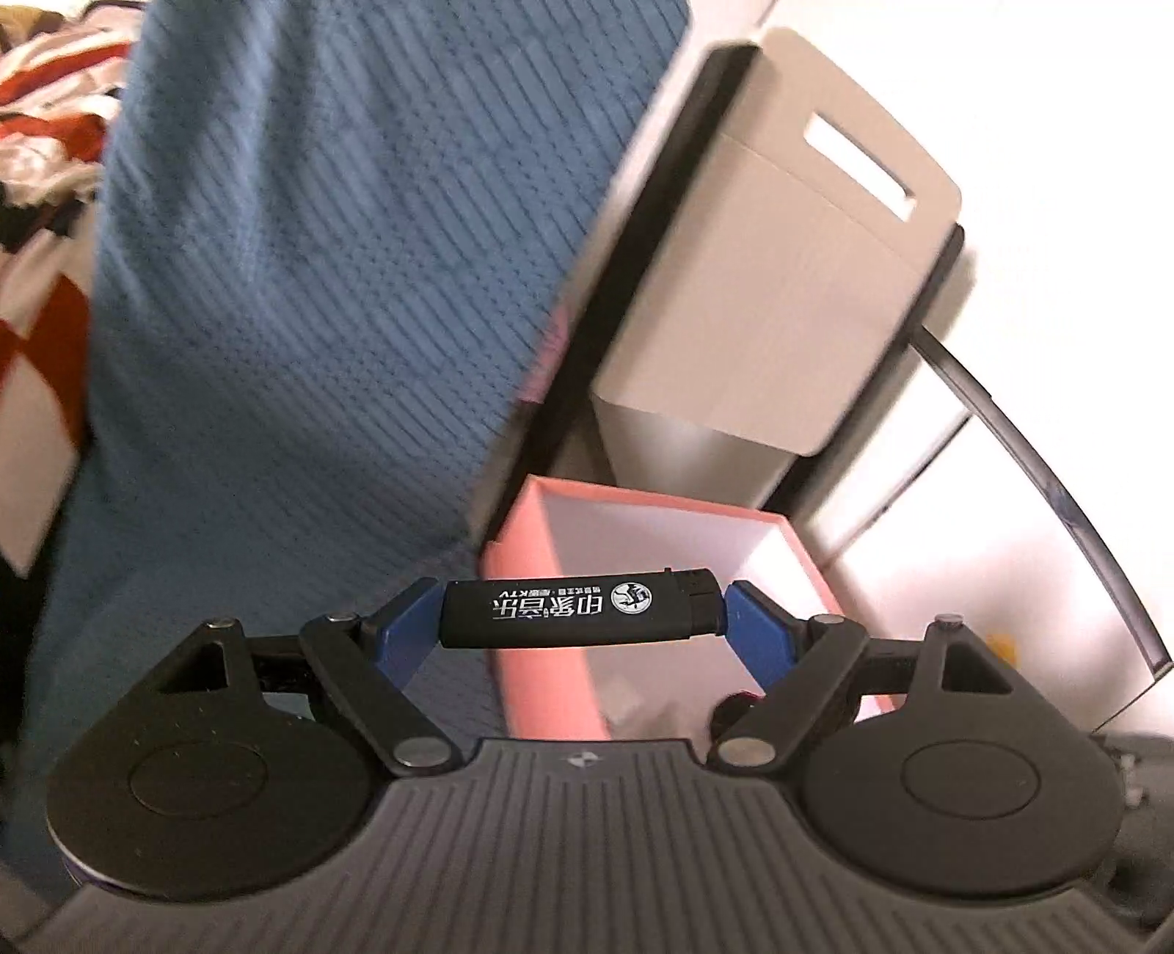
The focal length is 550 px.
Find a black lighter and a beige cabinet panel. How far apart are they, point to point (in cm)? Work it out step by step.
Black lighter: pixel (580, 610), depth ≈ 13.2 cm
Beige cabinet panel: pixel (771, 294), depth ≈ 43.6 cm
Gap across the image ≈ 23.8 cm
Depth gap = 43.6 − 13.2 = 30.4 cm
Distance = √(gap across the image² + depth gap²) = √(23.8² + 30.4²) = 38.6 cm
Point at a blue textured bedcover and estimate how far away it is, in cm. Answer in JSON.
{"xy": [309, 309], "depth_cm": 33.2}
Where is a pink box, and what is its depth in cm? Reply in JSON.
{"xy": [538, 693], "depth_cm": 37.0}
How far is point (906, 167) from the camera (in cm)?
38.8
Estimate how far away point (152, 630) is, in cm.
29.6
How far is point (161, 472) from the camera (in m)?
0.34
